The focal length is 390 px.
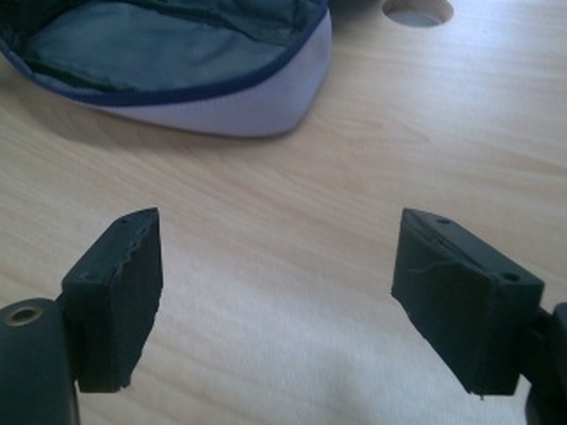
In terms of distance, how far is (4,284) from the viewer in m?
0.163

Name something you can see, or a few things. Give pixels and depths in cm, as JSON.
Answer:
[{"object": "case", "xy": [225, 107], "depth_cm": 19.0}]

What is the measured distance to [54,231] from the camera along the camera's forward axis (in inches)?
7.07

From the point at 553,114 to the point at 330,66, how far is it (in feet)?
0.422

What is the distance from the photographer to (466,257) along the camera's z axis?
0.079 m

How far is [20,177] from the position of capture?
0.198m

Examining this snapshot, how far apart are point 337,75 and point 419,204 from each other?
105 mm

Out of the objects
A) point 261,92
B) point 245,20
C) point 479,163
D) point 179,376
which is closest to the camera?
point 179,376

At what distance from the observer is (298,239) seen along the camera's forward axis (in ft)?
0.591

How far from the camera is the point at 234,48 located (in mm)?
254

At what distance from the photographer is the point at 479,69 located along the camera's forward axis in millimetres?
251

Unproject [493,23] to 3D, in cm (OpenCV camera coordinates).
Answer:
(14.4, -13.0, 27.9)

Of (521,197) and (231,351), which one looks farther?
(521,197)

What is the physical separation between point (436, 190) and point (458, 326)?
0.423 ft

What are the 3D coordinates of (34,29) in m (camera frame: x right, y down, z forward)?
(-0.175, -0.130, 0.254)

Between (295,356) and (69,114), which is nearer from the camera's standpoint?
(295,356)

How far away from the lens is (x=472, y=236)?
0.285 ft

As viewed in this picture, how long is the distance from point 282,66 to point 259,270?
99 millimetres
